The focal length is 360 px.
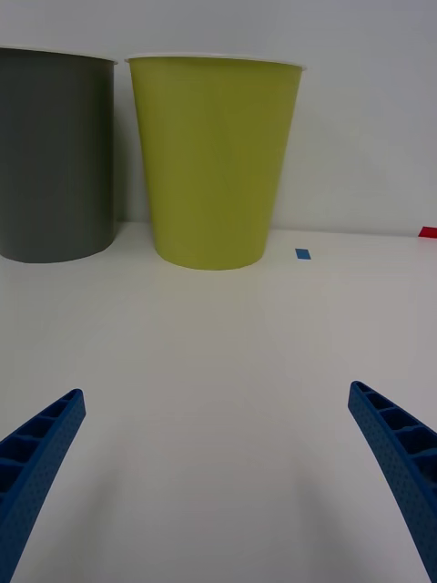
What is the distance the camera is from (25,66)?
336 millimetres

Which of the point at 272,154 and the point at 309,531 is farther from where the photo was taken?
the point at 272,154

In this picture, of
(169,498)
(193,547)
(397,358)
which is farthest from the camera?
(397,358)

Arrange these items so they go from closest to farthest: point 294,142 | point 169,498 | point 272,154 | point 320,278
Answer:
point 169,498 < point 272,154 < point 320,278 < point 294,142

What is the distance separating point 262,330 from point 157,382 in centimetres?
11.8

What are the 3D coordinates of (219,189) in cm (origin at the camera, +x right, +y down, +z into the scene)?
(0.3, -11.5, 39.9)

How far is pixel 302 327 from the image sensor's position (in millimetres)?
353

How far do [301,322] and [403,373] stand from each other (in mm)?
101

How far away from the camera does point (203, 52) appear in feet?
1.569

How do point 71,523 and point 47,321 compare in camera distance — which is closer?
point 71,523

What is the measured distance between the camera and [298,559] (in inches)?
6.87

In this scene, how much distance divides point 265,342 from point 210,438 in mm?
118

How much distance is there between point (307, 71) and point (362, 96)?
88mm

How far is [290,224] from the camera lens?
612 mm

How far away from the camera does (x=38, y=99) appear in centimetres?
35.6

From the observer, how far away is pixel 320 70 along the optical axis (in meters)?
0.487

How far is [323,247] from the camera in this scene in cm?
54.5

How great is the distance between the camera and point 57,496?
19.6 centimetres

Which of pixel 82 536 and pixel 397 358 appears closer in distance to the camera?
pixel 82 536

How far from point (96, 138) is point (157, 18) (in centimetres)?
19.1

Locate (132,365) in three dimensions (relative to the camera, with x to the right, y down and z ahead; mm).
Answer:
(-70, 60, 293)

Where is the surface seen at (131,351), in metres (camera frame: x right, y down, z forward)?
(-0.074, 0.051, 0.309)

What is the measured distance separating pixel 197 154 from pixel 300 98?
23.1 centimetres
